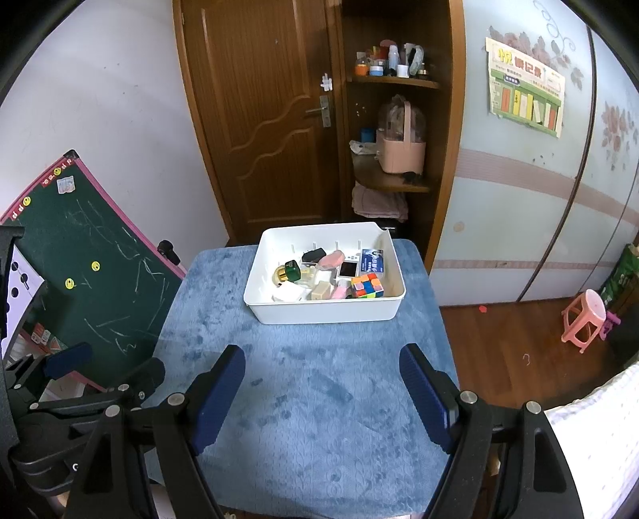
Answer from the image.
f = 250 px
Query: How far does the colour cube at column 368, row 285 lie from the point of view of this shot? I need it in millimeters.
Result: approximately 490 mm
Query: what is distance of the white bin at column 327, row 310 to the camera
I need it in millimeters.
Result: approximately 459 mm
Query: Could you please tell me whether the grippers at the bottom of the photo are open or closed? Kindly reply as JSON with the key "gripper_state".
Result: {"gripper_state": "open"}
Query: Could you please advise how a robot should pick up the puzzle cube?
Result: Grip it gently on two opposite faces and lift it straight up, so its layers don't twist.
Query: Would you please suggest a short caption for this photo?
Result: Robot arms facing a tub of small items
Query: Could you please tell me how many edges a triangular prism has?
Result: Nine edges
